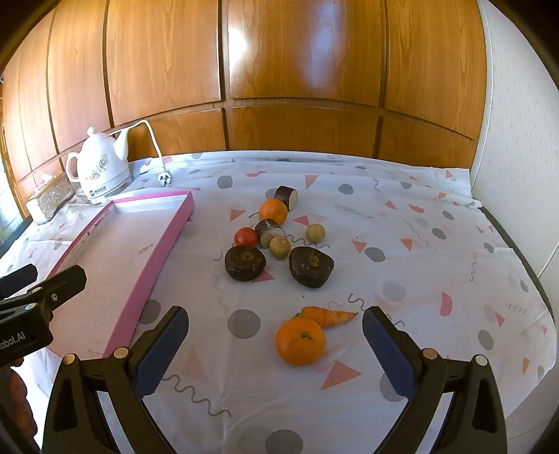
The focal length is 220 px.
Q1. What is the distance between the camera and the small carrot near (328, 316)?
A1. About 17.8 centimeters

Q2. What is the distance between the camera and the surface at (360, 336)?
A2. About 17.5 centimeters

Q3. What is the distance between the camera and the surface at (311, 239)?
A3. About 27.6 centimeters

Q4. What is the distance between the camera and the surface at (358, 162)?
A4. About 48.3 centimeters

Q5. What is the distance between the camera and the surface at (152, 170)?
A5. About 49.7 centimeters

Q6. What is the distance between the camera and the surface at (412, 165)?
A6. About 48.9 centimeters

